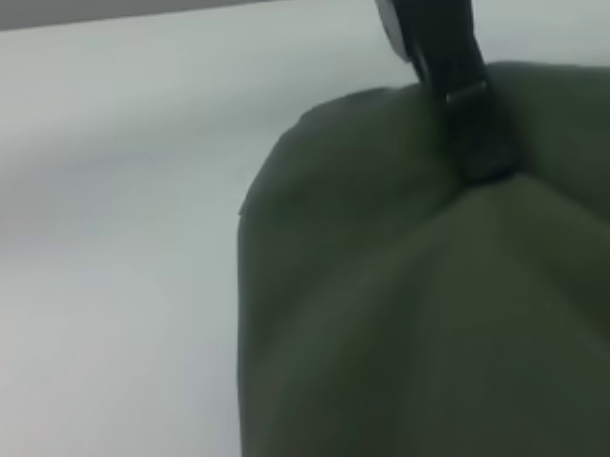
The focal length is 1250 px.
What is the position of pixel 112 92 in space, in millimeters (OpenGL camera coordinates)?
(-96, 69, -635)

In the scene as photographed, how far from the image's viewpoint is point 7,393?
16.19 inches

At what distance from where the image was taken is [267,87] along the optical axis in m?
0.626

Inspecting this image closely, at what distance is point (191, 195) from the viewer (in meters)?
0.525

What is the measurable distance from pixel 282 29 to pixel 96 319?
11.67 inches

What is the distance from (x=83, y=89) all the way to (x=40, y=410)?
0.272 meters

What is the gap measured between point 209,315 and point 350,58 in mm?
249

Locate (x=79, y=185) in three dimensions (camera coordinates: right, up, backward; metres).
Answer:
(-0.096, 0.019, -0.543)

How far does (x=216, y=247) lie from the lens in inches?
19.10

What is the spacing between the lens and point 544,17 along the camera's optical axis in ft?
2.246

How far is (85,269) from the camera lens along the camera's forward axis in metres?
0.477

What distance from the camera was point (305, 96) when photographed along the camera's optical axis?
2.005 ft

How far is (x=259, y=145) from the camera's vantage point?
56.2 centimetres

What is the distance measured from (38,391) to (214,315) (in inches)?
2.56

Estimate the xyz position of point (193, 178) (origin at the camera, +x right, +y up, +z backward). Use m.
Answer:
(-0.048, 0.021, -0.538)

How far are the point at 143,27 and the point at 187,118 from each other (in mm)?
141

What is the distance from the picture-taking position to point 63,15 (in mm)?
777
